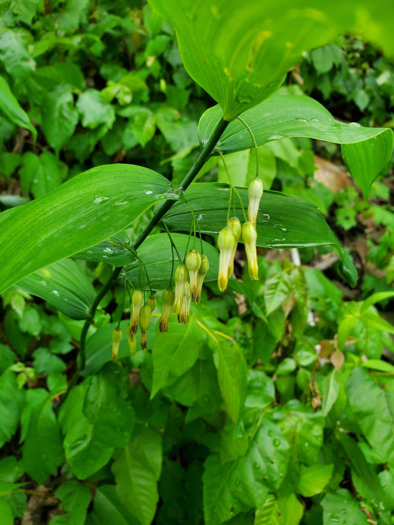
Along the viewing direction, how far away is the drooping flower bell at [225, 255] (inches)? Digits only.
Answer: 5.2
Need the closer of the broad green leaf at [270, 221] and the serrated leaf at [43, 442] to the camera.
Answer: broad green leaf
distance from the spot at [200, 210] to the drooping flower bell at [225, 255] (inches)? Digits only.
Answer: 1.4
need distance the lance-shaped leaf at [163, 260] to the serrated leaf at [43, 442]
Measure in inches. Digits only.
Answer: 5.2
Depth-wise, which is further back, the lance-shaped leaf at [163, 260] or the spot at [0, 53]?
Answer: spot at [0, 53]
